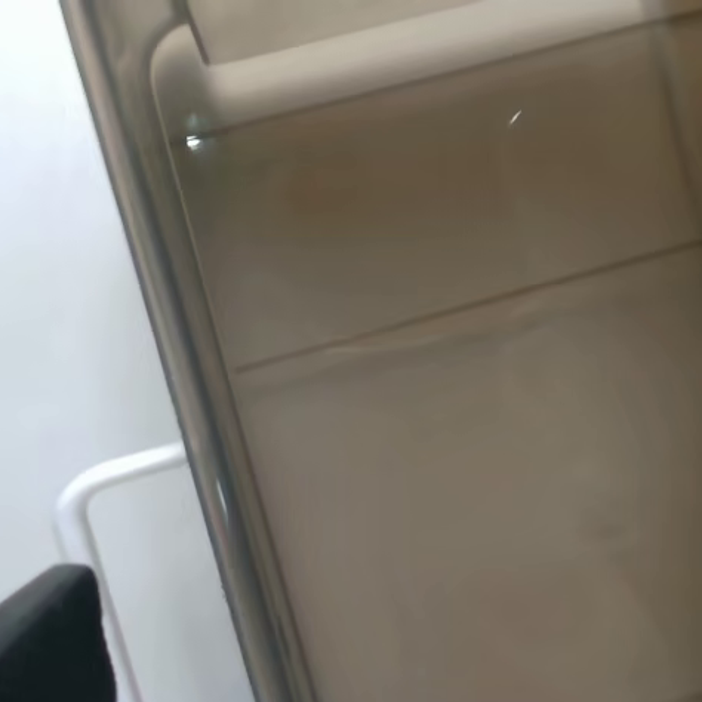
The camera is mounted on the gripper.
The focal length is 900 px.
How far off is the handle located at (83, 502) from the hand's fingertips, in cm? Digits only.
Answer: 16.6
